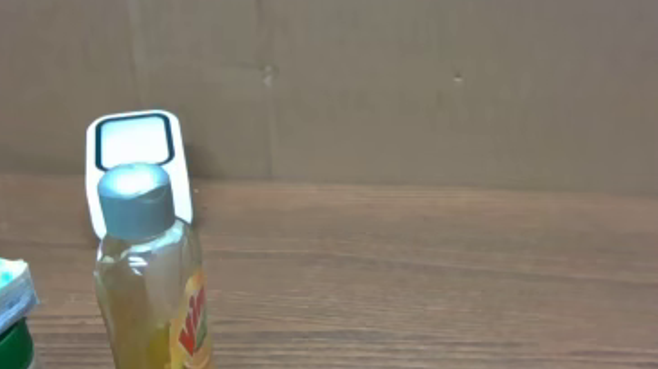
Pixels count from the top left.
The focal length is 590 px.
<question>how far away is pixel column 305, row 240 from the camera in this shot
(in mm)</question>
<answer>526 mm</answer>
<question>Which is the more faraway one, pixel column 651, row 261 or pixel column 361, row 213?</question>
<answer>pixel column 361, row 213</answer>
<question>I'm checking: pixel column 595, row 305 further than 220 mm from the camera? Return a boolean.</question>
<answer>true</answer>
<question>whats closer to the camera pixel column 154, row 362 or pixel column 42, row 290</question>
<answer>pixel column 154, row 362</answer>
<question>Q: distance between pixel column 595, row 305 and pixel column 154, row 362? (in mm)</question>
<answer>321 mm</answer>
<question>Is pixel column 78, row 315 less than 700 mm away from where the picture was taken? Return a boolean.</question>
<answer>true</answer>
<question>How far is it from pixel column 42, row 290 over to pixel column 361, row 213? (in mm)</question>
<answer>293 mm</answer>
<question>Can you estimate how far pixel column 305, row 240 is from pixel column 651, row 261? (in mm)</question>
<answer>286 mm</answer>
